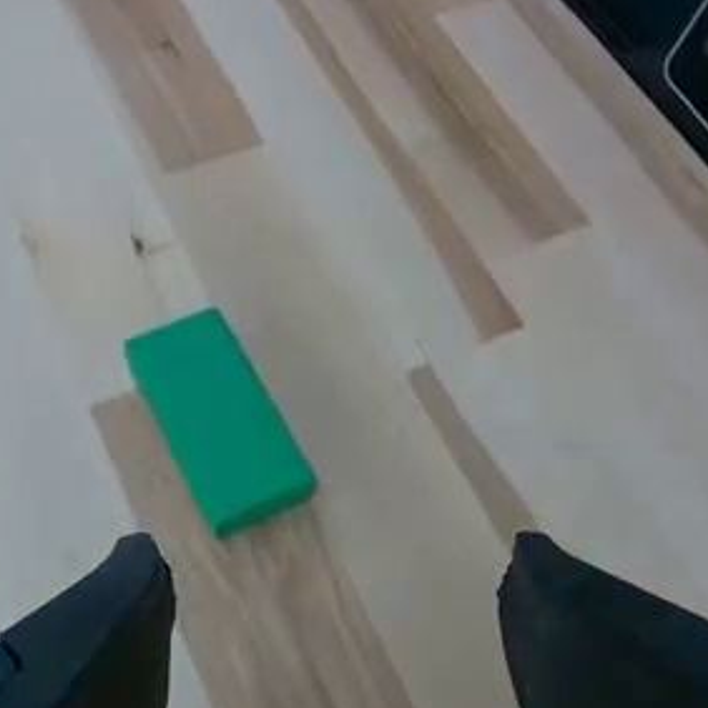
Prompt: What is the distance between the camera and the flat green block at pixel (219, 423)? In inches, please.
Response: about 8.6 in

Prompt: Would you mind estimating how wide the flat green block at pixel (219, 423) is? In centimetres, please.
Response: about 3.0 cm

